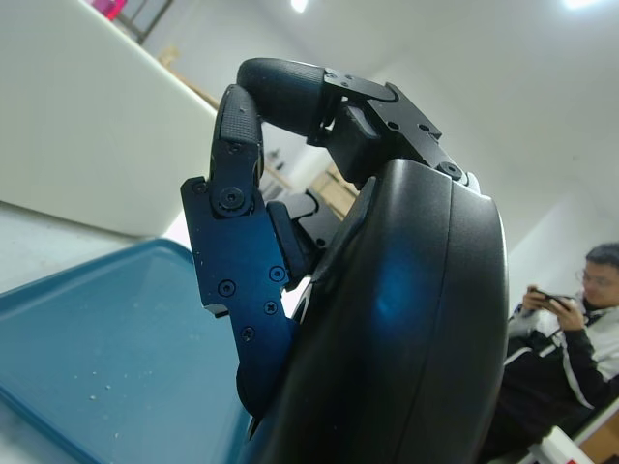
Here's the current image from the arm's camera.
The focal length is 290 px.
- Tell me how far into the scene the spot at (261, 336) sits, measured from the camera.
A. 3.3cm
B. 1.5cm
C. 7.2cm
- C
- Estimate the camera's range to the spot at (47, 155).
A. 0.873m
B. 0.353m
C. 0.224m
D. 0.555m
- C
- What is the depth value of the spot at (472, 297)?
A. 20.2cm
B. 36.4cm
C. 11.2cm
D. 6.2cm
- D
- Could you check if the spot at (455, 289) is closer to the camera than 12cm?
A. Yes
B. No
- A
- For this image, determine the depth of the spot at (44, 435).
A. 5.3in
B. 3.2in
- A
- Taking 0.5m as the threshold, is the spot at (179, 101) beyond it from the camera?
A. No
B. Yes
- A
